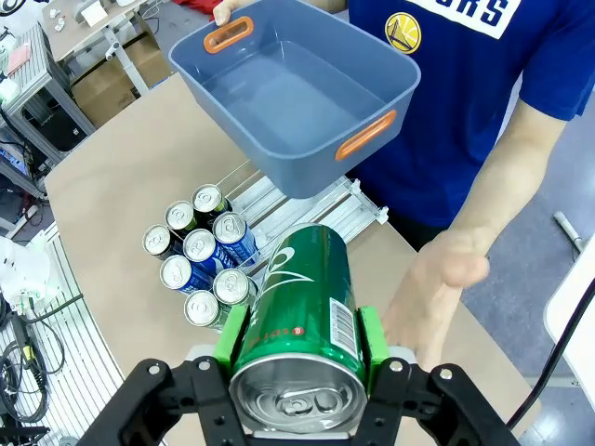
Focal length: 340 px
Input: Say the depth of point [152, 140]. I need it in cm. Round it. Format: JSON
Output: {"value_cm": 75}
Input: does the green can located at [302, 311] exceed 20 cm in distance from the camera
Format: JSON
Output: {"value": false}
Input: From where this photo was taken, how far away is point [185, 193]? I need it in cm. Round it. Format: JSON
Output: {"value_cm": 69}
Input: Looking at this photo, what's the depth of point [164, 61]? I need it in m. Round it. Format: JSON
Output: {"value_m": 1.71}
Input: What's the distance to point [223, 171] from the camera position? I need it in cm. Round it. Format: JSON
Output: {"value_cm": 70}
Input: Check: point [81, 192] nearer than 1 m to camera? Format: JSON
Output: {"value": true}
